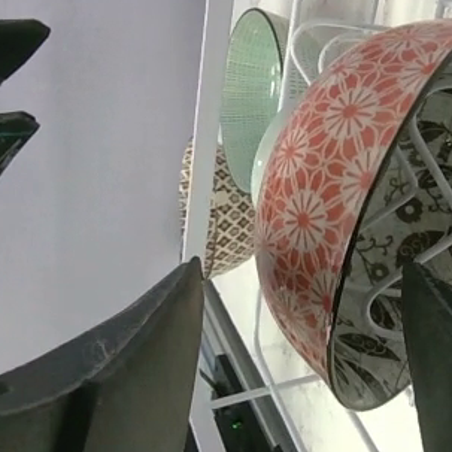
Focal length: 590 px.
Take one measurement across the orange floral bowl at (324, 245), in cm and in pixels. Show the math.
Physical size ≈ 8.5 cm
Opposite edges: (329, 383), (436, 21)
Apparent size = sqrt((436 - 329)^2 + (383 - 21)^2) = 377 px
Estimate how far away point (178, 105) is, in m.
0.72
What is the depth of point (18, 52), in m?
0.39
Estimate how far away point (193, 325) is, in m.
0.13
